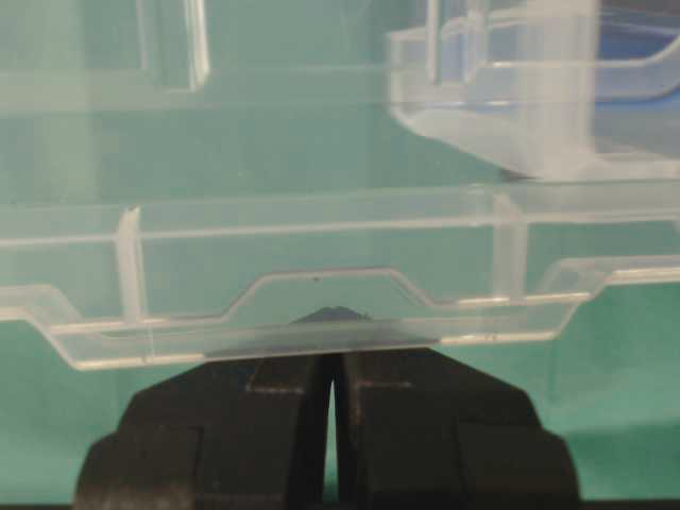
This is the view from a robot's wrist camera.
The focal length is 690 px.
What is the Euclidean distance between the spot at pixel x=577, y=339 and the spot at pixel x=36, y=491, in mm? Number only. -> 309
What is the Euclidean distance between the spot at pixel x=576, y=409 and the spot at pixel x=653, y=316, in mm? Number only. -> 72
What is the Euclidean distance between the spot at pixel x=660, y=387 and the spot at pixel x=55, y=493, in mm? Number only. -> 353
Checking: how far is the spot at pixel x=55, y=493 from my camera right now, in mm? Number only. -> 363
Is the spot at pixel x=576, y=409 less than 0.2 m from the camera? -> Nope
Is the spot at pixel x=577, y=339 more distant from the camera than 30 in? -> Nope
